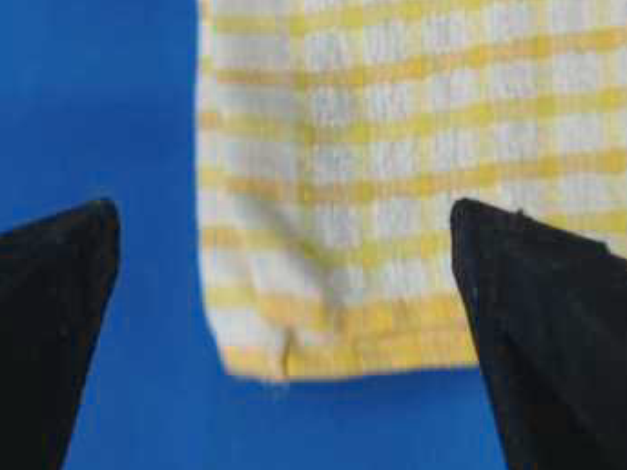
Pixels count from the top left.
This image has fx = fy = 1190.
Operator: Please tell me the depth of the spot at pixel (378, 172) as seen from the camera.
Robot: 26.7 cm, roughly.
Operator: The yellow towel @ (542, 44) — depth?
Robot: Estimated at 26.5 cm.
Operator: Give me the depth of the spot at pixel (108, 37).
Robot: Approximately 29.0 cm.
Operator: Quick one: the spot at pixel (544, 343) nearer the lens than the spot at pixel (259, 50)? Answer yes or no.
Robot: yes
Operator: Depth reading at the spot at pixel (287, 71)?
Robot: Roughly 27.4 cm.
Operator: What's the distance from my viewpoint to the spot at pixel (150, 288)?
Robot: About 27.5 cm.
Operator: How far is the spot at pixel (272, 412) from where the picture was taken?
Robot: It's about 26.3 cm away.
